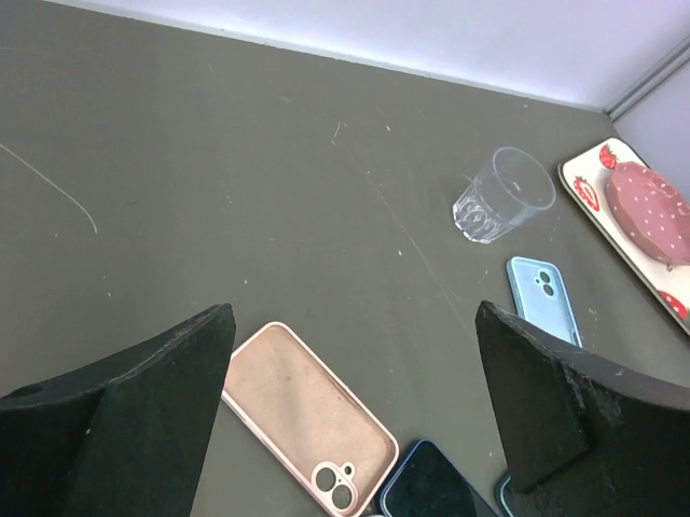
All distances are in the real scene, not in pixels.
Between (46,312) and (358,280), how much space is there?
0.254m

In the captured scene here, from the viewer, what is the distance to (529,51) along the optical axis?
2.247 ft

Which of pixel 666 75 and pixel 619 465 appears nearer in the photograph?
pixel 619 465

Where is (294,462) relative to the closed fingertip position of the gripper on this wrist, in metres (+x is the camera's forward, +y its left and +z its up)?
(0.162, 0.042, -0.132)

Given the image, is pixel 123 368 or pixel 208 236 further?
pixel 208 236

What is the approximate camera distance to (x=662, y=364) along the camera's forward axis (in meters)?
0.533

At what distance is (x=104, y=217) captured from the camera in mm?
347

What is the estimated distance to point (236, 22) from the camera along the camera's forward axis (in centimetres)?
52.5

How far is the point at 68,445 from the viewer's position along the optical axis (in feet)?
0.212

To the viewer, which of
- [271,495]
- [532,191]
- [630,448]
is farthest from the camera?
[532,191]

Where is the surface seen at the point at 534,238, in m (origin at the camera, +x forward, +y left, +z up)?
(0.554, -0.242, 0.027)

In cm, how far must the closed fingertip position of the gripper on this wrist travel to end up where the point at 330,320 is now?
23.7

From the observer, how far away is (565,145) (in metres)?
0.706

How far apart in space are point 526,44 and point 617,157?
268mm

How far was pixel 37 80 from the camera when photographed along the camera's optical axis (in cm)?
38.5

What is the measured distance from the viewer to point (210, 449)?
298mm

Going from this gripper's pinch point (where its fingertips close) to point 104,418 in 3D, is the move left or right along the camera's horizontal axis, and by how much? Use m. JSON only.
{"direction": "left", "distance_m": 0.044}

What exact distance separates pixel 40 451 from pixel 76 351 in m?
0.281

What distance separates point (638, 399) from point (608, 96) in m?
0.975

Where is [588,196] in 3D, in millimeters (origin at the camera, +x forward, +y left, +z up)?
(649, -369, 97)

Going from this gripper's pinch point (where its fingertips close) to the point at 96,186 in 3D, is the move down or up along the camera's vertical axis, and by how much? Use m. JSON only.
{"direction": "up", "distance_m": 0.081}

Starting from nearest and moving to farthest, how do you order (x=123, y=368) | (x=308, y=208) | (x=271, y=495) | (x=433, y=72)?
(x=123, y=368) → (x=271, y=495) → (x=308, y=208) → (x=433, y=72)

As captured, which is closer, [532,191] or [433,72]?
[532,191]

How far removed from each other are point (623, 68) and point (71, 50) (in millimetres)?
881

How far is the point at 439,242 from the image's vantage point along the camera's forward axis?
48.2cm

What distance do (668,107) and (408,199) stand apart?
655 millimetres

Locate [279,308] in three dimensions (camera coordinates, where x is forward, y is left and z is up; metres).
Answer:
(0.369, 0.062, -0.043)
